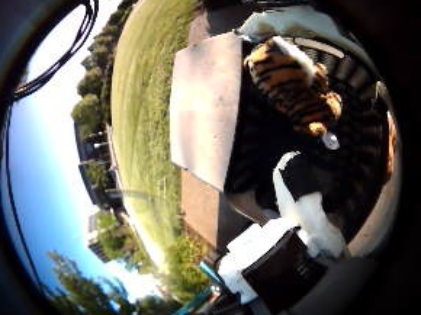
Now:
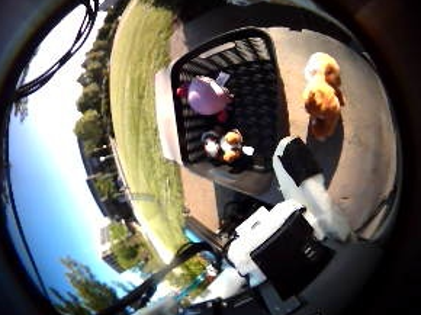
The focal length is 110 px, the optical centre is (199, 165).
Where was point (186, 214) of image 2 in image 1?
[181, 216]
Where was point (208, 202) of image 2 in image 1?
[208, 209]
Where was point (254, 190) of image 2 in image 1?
moved
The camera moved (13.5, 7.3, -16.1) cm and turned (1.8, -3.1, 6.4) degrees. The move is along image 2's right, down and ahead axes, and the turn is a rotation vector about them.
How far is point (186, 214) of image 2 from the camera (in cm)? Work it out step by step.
Same point in image 1: (181, 216)
Lens distortion: small
Corrected for the turn = (181, 216) rotated by (-1.8, 3.1, -6.4) degrees = (193, 221)
Disparity in x = 193 − 186 = 7 px, too small to triangulate
Depth ≈ 215.5 cm
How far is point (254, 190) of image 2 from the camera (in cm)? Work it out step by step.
Same point in image 1: it moved, so can't triangulate
Depth ≈ 22.9 cm
